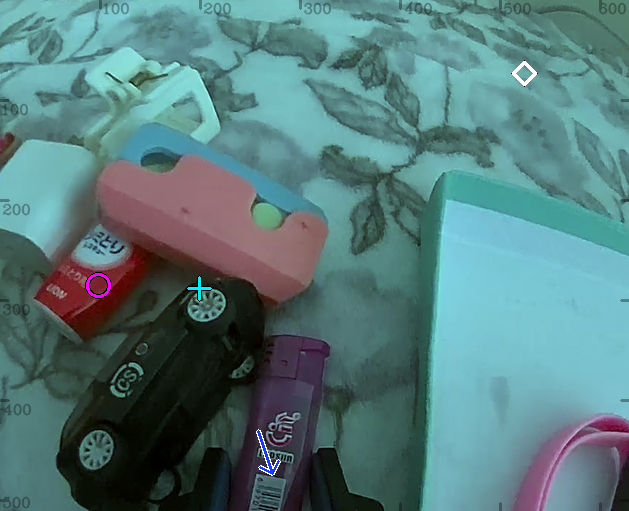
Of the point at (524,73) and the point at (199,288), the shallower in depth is the point at (199,288).
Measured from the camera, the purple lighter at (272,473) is 4.2 inches away.
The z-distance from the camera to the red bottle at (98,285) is 4.9 inches.
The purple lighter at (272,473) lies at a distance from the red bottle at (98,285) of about 3.0 inches.
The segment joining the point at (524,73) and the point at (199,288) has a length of 10.1 inches.
